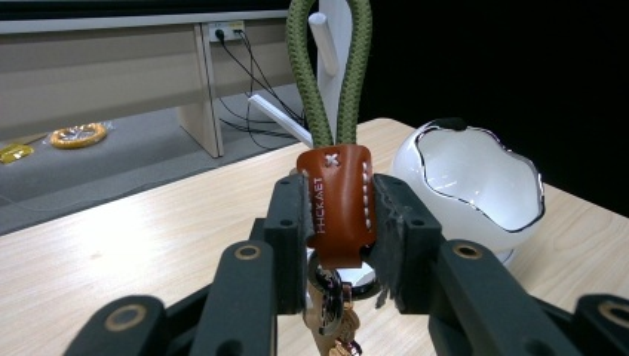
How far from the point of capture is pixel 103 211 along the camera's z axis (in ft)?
1.175

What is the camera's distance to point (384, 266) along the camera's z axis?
0.280 feet

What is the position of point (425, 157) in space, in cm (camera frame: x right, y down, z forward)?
(11.0, -2.0, 32.0)

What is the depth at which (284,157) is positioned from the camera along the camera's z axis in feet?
1.583

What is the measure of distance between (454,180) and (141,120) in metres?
2.286

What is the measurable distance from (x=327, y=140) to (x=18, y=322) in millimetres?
294

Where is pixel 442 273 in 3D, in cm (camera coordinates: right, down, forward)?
(2.7, 2.0, 6.8)

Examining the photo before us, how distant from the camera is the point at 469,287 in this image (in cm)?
5.9

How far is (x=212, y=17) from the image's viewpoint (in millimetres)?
1286

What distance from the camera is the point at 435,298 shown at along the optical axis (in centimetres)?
7.4

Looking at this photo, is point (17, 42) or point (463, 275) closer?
point (463, 275)

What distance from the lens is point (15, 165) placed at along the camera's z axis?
1633 mm

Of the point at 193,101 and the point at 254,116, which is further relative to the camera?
the point at 254,116

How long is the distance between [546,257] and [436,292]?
1.113 feet

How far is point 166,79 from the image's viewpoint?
4.638 feet

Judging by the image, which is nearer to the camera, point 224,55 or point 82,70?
point 82,70

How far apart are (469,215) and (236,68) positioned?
1540 millimetres
